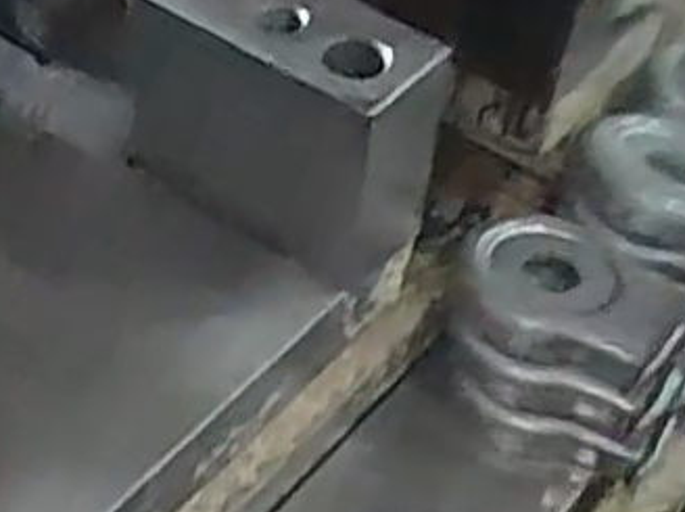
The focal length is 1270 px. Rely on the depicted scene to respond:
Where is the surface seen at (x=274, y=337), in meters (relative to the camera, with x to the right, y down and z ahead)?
(-0.029, 0.034, 0.536)

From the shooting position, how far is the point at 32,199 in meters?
0.578

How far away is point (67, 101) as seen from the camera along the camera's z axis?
62.1 cm

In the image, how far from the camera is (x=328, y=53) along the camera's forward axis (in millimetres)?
509

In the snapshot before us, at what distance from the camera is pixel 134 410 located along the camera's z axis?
19.93 inches

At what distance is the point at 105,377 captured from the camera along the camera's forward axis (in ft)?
1.672

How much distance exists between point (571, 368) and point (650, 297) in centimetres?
5.7

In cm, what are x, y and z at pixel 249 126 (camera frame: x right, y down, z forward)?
(-4.7, -6.5, 64.1)

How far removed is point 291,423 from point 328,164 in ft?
0.423

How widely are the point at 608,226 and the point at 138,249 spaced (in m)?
0.261

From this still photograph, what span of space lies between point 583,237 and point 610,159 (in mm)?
44

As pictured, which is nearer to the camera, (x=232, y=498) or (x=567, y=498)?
(x=232, y=498)

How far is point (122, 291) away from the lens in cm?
54.8

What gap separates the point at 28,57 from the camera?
2.123 ft

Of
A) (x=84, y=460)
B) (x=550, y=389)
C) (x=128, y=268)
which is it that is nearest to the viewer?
(x=84, y=460)

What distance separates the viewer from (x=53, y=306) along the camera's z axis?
20.65 inches

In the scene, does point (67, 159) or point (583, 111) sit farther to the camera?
point (583, 111)

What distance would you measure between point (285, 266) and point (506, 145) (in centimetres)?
20.5

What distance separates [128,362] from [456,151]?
28.7 centimetres

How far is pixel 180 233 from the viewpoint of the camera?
1.926 ft

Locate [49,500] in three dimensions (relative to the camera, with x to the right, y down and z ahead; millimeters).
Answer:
(-112, 93, 474)

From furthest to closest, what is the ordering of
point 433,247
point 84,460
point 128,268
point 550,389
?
point 433,247 > point 550,389 > point 128,268 > point 84,460

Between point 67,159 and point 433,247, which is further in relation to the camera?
point 433,247
